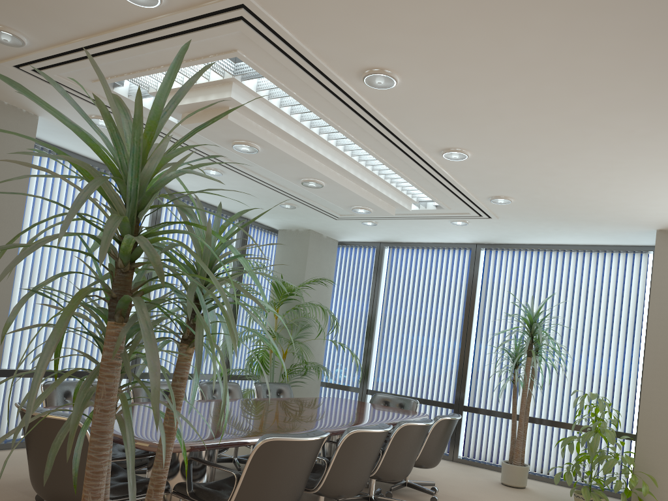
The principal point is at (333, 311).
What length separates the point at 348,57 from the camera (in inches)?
129

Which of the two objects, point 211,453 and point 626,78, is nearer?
point 626,78

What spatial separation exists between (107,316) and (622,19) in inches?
102

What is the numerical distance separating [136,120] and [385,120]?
3.17 meters

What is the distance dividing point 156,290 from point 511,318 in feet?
15.3

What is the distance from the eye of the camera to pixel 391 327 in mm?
8735

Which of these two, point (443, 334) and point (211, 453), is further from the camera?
point (443, 334)

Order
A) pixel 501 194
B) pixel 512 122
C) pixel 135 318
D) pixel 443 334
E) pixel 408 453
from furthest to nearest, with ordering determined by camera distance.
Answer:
pixel 443 334 > pixel 501 194 > pixel 408 453 > pixel 512 122 > pixel 135 318

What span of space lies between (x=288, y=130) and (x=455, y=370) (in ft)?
15.9

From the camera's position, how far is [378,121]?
4116mm

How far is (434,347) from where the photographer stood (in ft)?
27.3

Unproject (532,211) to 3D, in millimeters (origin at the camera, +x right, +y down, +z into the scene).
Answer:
(2087, -1051, 6044)

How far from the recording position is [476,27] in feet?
9.25

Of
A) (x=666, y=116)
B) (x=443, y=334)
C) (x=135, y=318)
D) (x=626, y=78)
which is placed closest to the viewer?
(x=135, y=318)

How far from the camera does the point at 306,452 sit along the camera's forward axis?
3453 millimetres

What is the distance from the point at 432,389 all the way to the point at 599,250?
2898 mm

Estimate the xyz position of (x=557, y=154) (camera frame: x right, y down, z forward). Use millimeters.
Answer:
(1694, -1189, 4362)

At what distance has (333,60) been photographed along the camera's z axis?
10.9 ft

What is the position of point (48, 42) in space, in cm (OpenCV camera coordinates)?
(-176, -166, 355)

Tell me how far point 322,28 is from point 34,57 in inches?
80.5

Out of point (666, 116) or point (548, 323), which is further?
point (548, 323)

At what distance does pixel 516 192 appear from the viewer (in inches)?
215

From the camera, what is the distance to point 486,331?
7941mm
